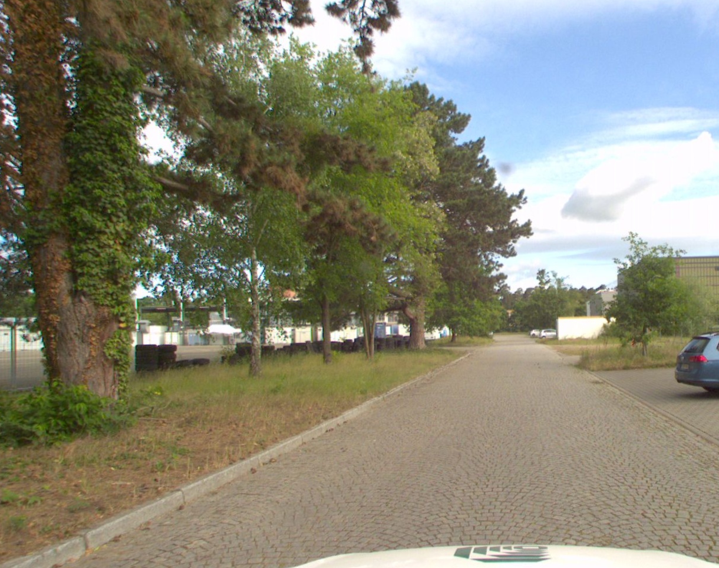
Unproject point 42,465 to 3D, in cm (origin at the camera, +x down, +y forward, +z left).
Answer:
(186, 662, 309)

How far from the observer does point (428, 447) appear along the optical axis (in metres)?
7.57

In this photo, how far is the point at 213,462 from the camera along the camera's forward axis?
698 centimetres

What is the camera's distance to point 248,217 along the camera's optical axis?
62.3 feet

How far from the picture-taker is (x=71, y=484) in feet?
19.4

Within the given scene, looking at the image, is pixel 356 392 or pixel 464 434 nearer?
pixel 464 434

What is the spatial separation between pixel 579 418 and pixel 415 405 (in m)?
4.09

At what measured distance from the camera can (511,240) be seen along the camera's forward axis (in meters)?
38.7

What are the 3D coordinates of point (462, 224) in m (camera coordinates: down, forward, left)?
(-3.00, 28.86, -5.39)

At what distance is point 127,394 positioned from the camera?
8.56 m

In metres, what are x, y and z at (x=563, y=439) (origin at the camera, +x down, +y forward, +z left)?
(2.13, 7.41, -2.84)

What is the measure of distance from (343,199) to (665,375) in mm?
12459

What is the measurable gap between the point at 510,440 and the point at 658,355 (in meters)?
18.0

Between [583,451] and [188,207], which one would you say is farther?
[188,207]

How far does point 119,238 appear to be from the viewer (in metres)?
8.47

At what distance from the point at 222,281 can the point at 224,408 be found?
28.8ft

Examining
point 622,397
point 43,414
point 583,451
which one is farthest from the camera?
point 622,397

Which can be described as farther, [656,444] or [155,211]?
[155,211]

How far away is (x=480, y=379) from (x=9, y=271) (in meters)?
12.3

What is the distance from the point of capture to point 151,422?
29.2 ft

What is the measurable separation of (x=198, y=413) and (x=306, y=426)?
5.20ft

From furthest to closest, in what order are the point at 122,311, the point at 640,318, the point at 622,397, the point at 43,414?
the point at 640,318 → the point at 622,397 → the point at 122,311 → the point at 43,414

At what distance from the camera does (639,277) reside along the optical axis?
21586 millimetres
